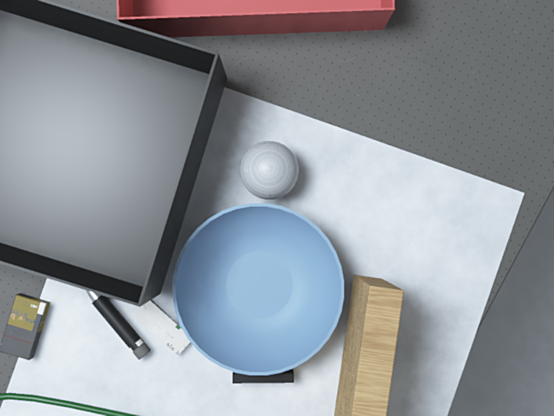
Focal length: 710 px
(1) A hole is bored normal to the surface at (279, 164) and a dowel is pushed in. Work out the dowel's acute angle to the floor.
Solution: 67 deg.
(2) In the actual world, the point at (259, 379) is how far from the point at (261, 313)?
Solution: 6.3 cm.
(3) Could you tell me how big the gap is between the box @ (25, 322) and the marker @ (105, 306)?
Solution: 3.7 cm.
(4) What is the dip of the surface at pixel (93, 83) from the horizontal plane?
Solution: 0 deg.
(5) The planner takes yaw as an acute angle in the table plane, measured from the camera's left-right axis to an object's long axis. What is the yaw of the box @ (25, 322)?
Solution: 73 deg.
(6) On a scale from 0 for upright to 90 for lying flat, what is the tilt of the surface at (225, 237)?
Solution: 47 deg.
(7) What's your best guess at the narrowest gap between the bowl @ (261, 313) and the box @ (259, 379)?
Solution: 1.7 cm.
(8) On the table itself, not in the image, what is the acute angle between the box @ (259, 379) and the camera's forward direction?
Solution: 89 deg.
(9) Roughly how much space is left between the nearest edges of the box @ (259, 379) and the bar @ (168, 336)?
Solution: 5.1 cm.
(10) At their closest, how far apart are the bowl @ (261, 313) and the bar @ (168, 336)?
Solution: 2.3 cm.
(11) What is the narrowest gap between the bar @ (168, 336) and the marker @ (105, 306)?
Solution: 0.7 cm.
